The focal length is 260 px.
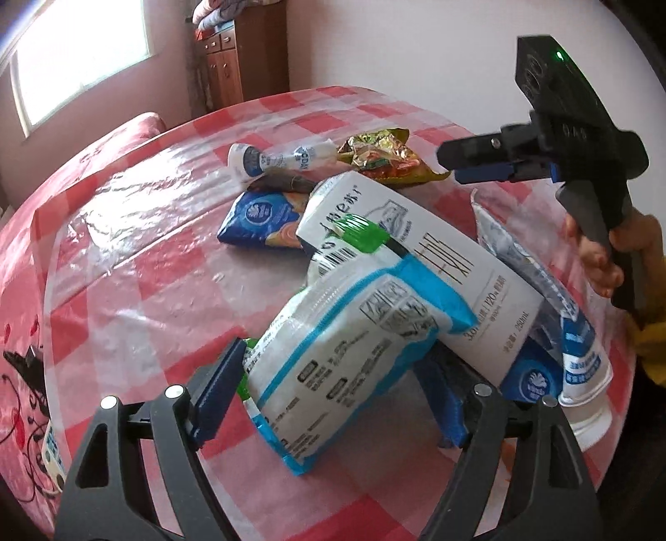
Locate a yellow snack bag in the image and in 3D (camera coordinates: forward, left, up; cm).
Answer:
(383,160), at (17.6, -4.1, 8.3)

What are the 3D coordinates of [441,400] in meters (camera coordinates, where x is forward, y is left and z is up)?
(0.075, -0.039, -0.045)

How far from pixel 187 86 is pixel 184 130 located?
2175 mm

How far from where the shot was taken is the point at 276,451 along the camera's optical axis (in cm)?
8.8

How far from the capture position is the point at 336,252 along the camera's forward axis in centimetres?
10.1

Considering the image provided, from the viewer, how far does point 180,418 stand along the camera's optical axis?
0.192ft

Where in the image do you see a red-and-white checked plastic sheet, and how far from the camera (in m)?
(137,266), 0.156 m

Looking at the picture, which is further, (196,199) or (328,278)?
(196,199)

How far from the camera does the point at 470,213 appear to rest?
0.641 feet

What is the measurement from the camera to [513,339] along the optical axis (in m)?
0.090

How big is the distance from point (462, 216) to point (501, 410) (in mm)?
174

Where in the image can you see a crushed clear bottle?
[279,160]

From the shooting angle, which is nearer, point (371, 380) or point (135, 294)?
point (371, 380)

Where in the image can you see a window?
(79, 46)

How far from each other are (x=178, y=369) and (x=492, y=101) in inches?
33.59

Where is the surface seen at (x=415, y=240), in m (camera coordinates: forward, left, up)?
(0.121, -0.043, 0.015)

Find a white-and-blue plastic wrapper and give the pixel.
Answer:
(575, 329)

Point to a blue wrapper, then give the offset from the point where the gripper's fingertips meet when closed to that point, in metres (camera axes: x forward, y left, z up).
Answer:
(262, 217), offset (0.034, 0.044, 0.072)

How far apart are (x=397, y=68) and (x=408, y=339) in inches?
38.58

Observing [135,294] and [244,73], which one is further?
[244,73]

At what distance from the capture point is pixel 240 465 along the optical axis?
9.0cm

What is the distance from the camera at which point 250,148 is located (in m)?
0.185

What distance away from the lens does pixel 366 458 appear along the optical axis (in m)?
0.095
